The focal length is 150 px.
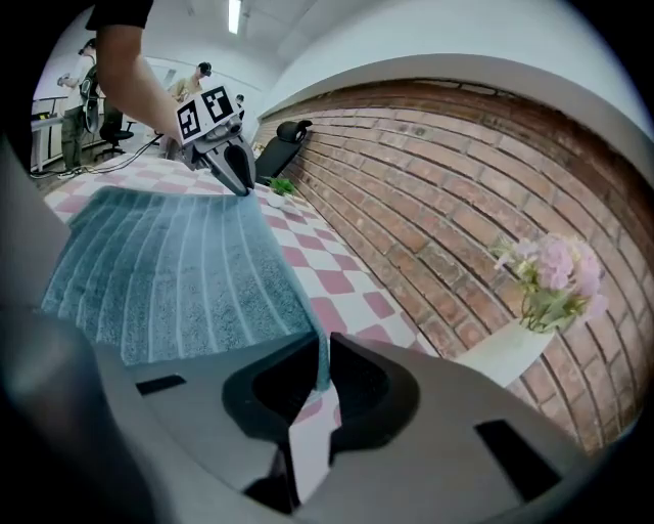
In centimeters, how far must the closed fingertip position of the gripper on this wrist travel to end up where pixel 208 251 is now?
18.0

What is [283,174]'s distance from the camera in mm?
1059

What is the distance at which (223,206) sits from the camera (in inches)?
9.46

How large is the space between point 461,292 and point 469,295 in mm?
19

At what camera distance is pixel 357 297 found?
1.015 feet

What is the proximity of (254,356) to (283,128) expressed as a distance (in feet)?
4.036

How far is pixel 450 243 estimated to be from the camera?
0.991 ft

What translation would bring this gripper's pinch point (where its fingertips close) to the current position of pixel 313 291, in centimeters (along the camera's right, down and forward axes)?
(-1.9, 0.2, 15.0)

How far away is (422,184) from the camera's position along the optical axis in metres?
0.357

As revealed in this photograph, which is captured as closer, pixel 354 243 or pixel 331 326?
pixel 331 326

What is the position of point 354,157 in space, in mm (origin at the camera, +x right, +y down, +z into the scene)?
(104, -409, 552)

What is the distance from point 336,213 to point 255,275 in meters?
0.484

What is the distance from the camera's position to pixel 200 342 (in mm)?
113

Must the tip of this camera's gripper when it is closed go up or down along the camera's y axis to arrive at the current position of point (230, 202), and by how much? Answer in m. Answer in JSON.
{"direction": "up", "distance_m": 0.158}

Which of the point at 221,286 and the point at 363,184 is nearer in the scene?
the point at 221,286

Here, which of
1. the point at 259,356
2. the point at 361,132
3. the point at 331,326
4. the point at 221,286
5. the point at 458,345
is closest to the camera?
the point at 259,356

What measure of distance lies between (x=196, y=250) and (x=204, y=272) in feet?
0.148

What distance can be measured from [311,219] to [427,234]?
380mm

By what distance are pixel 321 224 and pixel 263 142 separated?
2.300 m

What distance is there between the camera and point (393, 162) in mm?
423

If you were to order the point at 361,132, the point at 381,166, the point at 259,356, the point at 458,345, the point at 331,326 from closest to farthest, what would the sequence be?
the point at 259,356
the point at 331,326
the point at 458,345
the point at 381,166
the point at 361,132

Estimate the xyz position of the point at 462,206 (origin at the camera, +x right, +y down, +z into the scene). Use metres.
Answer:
(0.313, -0.122, 0.283)

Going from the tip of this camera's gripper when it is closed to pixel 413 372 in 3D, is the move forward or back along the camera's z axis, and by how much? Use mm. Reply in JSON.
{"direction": "back", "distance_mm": 57}

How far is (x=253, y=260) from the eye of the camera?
7.00 inches

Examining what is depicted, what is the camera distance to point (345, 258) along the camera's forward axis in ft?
1.424

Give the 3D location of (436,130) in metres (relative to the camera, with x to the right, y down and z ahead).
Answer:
(0.319, -0.376, 0.317)
